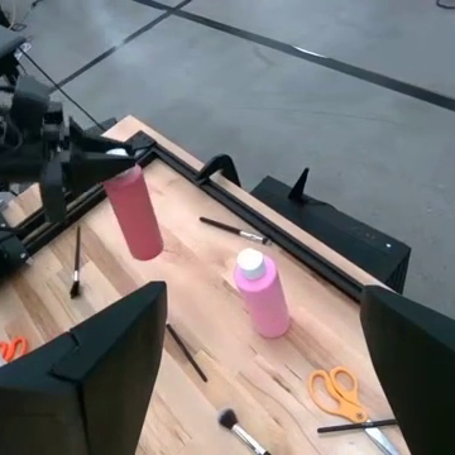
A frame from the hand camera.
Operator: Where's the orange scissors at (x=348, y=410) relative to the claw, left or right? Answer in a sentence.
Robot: For alignment with the orange scissors at (x=348, y=410), the direction of travel is right.
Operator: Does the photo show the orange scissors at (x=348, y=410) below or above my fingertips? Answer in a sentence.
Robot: The orange scissors at (x=348, y=410) appears below the fingertips in the photo.
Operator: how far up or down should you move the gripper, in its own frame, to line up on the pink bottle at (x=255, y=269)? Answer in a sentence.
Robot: For the arm to point straight at the pink bottle at (x=255, y=269), its up/down shift in gripper coordinates is 14 cm down.
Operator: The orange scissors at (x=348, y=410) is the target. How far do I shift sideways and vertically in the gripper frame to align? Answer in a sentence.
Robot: In gripper coordinates, pointing the fingers straight at the orange scissors at (x=348, y=410) calls for a shift of 13 cm right and 31 cm down.
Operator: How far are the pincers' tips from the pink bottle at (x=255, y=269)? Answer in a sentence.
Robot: Distance from the claw tips to the pink bottle at (x=255, y=269) is estimated at 33 cm.
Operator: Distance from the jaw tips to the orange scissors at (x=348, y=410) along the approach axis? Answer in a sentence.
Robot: Depth-wise, along the approach, the orange scissors at (x=348, y=410) lies in front of the fingers by 28 cm.
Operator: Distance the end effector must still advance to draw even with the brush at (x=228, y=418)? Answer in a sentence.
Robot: The axial distance from the jaws to the brush at (x=228, y=418) is 29 cm.
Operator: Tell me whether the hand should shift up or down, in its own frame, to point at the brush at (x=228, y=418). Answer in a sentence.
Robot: In gripper coordinates, pointing straight at the brush at (x=228, y=418) requires the gripper to move down.
